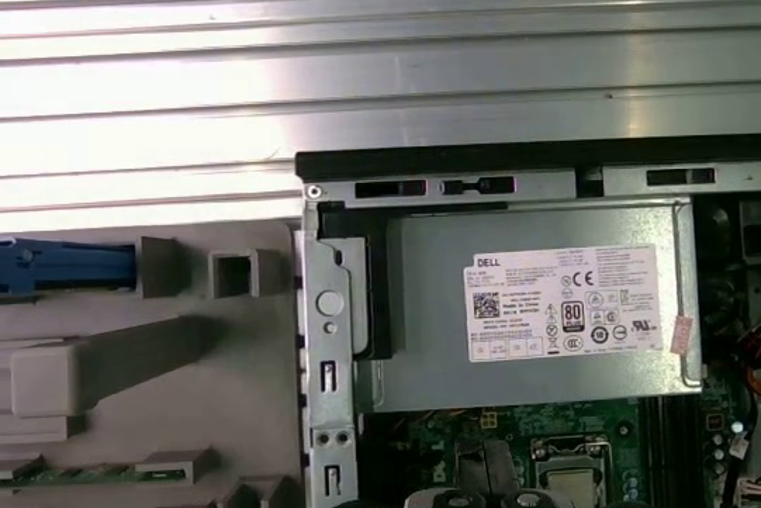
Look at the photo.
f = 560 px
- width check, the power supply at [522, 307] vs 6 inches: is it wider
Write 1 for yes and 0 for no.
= 0
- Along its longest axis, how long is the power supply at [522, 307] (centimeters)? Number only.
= 12.0
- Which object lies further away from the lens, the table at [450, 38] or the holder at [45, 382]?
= table
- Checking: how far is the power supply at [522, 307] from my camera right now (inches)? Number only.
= 8.6
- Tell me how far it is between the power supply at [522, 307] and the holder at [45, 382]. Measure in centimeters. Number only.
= 19.8
